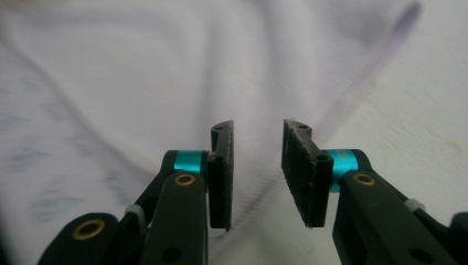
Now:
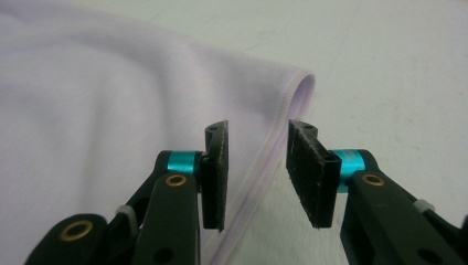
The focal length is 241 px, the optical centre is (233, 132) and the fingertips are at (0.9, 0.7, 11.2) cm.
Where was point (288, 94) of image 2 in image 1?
[391, 22]
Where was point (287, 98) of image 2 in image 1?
[389, 26]
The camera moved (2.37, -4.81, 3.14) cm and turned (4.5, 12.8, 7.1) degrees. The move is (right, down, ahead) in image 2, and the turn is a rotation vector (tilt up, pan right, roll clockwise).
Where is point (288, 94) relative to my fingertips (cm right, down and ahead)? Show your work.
In image 1: (391, 22)
Lens distortion: small
Corrected for the turn = (391, 22) rotated by (-4.5, -12.8, -7.1) degrees = (308, 41)
Parallax in y = 41 - 94 = -53 px
Pixels from centre = 41 - 132 = -91 px
Depth = (focal length * move down - pixels from centre * move ahead) / parallax = (241 * (-4.81) - (-91) * 3.14) / (-53) = (-1159.21 - (-285.74)) / (-53) = -873.47 / (-53) = 16.5 cm
Right of the camera = (x - centre x) * depth / focal length = (288 - 233) * 16.5 / 241 = 3.8 cm
Down from the camera = (y - centre y) * depth / focal length = (94 - 132) * 16.5 / 241 = -2.6 cm
From the fingertips = (right, down, depth) - fingertips = (3.8, -2.6, 16.5) - (0.9, 0.7, 11.2) = (2.9, -3.3, 5.3) cm
Between the fingers? no
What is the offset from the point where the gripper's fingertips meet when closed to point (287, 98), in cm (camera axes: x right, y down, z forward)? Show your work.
In image 1: (389, 26)
Lens distortion: small
Corrected for the turn = (389, 26) rotated by (-4.5, -12.8, -7.1) degrees = (307, 44)
Parallax in y = 44 - 98 = -54 px
Pixels from centre = 44 - 132 = -88 px
Depth = (focal length * move down - pixels from centre * move ahead) / parallax = (241 * (-4.81) - (-88) * 3.14) / (-54) = (-1159.21 - (-276.32)) / (-54) = -882.89 / (-54) = 16.3 cm
Right of the camera = (x - centre x) * depth / focal length = (287 - 233) * 16.3 / 241 = 3.7 cm
Down from the camera = (y - centre y) * depth / focal length = (98 - 132) * 16.3 / 241 = -2.3 cm
From the fingertips = (right, down, depth) - fingertips = (3.7, -2.3, 16.3) - (0.9, 0.7, 11.2) = (2.8, -3.0, 5.1) cm
Between the fingers? no
